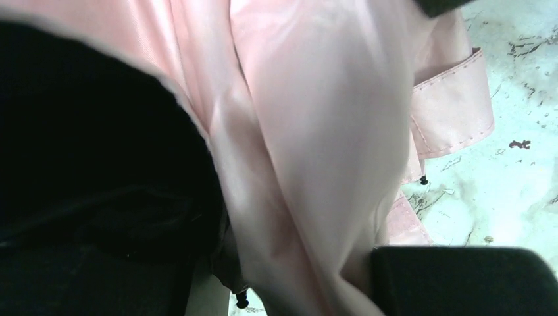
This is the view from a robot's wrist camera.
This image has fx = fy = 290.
[request] The pink fabric near (285, 72), left or right of the fingertips, and how much?
[reply] right by 9 mm
[request] Along the gripper's pointing direction, how far is the fingertip plane from the pink fabric near (285, 72)?
[reply] 9 mm
